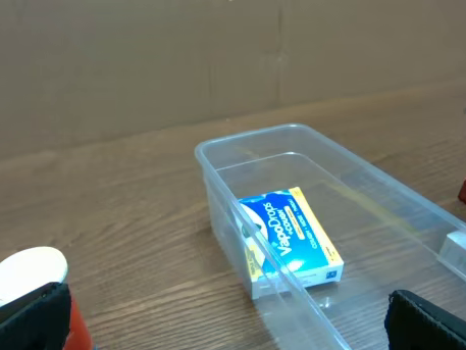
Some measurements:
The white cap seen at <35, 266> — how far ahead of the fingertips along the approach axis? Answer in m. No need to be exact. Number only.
0.05
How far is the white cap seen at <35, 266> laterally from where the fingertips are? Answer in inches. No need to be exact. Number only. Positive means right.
-4
